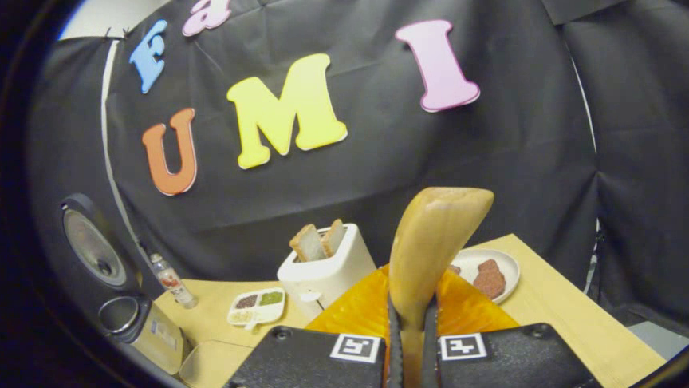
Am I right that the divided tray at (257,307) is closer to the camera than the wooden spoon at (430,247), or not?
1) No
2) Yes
1

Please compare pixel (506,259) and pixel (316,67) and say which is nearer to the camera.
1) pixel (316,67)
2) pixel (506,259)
2

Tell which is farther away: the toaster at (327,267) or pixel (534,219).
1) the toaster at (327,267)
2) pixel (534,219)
2

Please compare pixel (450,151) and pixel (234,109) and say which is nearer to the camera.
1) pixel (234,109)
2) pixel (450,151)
2

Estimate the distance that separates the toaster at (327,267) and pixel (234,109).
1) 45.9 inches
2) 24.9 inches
2

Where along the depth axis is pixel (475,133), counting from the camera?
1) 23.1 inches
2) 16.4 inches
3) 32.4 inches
1

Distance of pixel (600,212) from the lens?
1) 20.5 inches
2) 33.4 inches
1

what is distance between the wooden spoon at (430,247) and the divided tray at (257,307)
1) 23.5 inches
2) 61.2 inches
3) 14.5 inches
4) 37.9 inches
1

